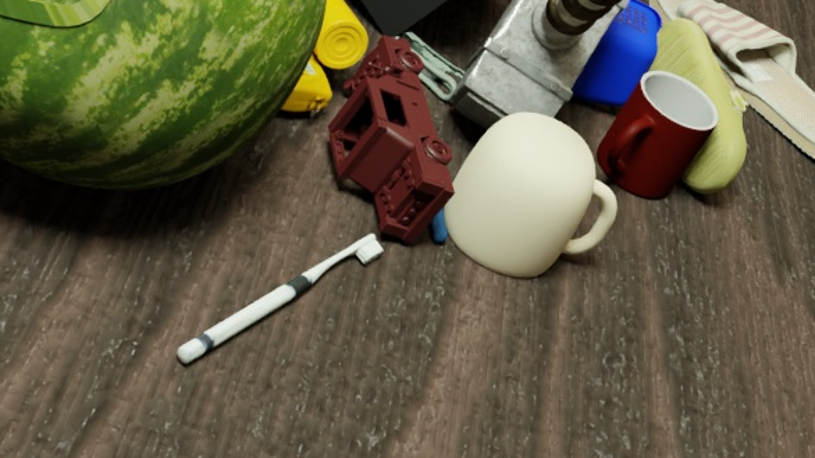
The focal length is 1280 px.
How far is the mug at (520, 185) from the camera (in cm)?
94.5
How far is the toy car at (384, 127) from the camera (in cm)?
95.4
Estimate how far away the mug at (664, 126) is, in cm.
107.2
